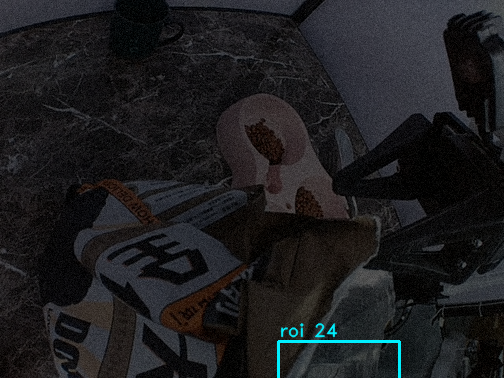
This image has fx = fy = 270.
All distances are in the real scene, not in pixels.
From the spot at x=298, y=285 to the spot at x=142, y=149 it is 32.7cm.
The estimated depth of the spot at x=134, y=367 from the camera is 9.0cm.
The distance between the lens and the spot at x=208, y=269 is 12.4cm.
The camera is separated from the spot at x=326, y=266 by 9.3cm.
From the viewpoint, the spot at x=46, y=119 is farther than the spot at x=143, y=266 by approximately 18.5cm.
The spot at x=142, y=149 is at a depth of 35.7cm.
